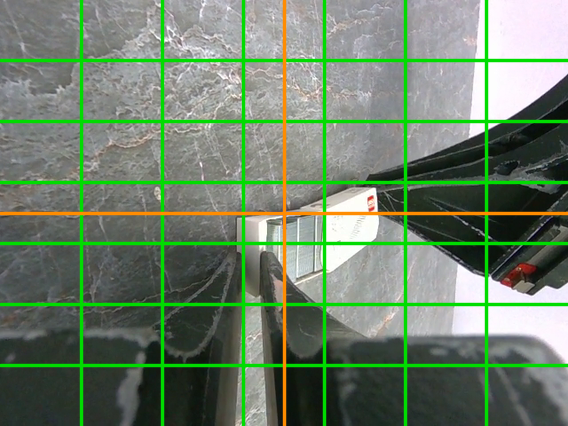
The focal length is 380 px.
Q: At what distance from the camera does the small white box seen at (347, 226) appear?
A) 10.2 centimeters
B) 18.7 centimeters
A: B
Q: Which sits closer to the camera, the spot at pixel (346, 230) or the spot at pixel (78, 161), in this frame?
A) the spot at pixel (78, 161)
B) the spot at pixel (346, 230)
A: A
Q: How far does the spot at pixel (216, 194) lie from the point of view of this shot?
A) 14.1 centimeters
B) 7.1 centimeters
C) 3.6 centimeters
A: A
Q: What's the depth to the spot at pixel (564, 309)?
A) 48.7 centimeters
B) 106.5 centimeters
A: A
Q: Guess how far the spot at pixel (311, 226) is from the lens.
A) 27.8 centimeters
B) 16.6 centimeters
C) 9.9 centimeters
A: B
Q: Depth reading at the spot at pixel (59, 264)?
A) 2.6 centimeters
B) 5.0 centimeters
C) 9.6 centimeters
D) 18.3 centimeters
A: C
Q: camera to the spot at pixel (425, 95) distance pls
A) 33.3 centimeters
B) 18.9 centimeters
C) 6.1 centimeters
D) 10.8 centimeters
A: A
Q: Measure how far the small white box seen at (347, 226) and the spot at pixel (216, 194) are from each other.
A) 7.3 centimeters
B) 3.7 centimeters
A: A
